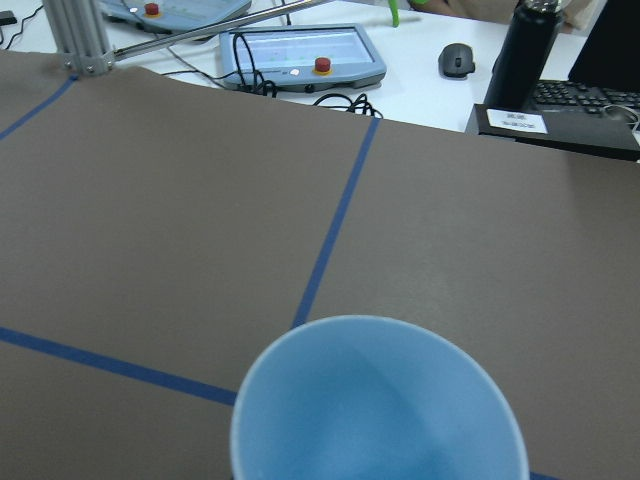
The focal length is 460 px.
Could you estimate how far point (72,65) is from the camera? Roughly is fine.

That's 618 millimetres.

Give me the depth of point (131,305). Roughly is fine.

371 millimetres from the camera.

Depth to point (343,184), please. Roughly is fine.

Point (343,184) sits about 494 millimetres away.

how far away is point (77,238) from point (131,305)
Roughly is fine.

Somewhere around 100 millimetres.

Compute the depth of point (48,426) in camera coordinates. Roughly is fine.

It's roughly 300 millimetres from the lens.

